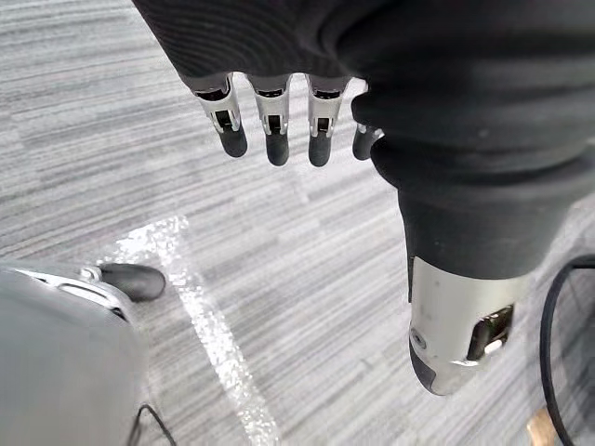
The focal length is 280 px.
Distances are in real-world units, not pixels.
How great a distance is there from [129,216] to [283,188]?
303mm

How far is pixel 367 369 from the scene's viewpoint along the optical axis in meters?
0.65

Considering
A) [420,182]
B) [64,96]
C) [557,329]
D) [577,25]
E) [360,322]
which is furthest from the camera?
[557,329]

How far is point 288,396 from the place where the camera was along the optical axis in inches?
22.90

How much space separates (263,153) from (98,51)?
352 millimetres

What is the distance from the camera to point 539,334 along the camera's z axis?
2.914 feet

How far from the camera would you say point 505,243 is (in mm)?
64

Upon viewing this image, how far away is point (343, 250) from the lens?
2.195 ft

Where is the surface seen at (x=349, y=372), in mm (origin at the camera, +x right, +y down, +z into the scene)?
(99, 317, 636)

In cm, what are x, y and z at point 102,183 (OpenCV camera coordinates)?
(-36.0, -8.7, 50.0)

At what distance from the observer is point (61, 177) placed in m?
0.48

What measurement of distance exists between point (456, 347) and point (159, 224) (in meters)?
0.55

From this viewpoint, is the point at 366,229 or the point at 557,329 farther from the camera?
the point at 557,329

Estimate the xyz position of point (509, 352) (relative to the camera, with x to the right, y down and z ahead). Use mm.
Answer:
(602, 356, 830)

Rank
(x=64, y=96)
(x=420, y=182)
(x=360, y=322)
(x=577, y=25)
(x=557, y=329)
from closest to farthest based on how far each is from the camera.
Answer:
(x=577, y=25) → (x=420, y=182) → (x=64, y=96) → (x=360, y=322) → (x=557, y=329)

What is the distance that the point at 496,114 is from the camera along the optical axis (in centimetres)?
4.8

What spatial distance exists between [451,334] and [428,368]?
21mm

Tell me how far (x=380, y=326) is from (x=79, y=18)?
88.7 centimetres

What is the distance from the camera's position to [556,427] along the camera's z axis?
0.86 metres

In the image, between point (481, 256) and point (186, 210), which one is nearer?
point (481, 256)

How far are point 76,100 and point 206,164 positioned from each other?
24.1 cm

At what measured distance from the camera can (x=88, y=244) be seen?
1.582ft
